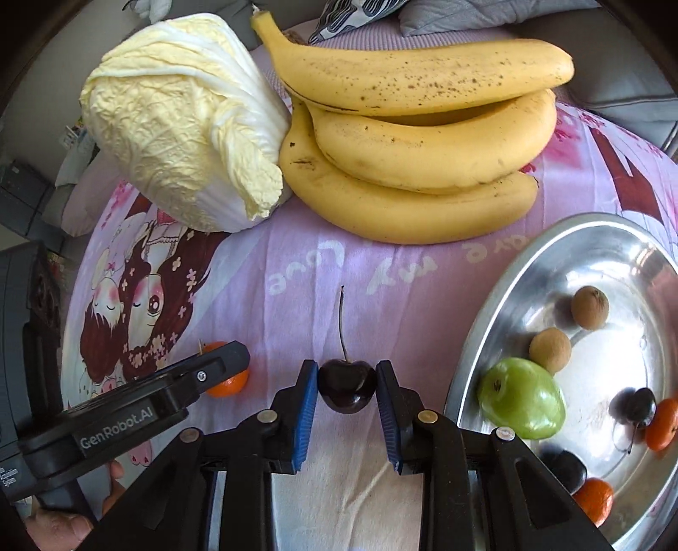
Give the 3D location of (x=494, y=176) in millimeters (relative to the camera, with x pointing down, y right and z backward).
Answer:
(-63, 78, -107)

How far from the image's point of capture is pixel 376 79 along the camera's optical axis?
0.085m

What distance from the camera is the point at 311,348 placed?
156 millimetres

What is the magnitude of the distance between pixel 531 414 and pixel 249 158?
0.165 meters

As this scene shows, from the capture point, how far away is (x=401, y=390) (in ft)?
0.328

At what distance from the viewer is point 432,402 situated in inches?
5.09

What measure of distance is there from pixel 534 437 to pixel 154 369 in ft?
0.957

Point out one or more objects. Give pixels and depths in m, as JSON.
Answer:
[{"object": "napa cabbage", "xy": [183, 122], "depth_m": 0.077}, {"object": "steel plate", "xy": [487, 304], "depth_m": 0.105}, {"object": "green fruit", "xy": [523, 398], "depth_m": 0.088}, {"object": "orange", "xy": [232, 383], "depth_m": 0.142}, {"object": "dark cherry", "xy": [347, 388], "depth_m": 0.113}]

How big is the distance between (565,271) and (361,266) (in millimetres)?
132

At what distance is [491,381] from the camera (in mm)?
103

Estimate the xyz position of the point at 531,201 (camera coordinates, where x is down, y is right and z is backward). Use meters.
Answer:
(-0.065, 0.125, -0.132)

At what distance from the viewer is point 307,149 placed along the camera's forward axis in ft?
0.437

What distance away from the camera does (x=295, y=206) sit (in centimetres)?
18.6

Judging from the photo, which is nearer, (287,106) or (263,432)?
(263,432)

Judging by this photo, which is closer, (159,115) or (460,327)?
(159,115)

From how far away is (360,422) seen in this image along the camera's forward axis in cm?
13.7

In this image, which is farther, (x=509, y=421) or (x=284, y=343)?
(x=284, y=343)

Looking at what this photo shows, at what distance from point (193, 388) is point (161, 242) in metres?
0.207
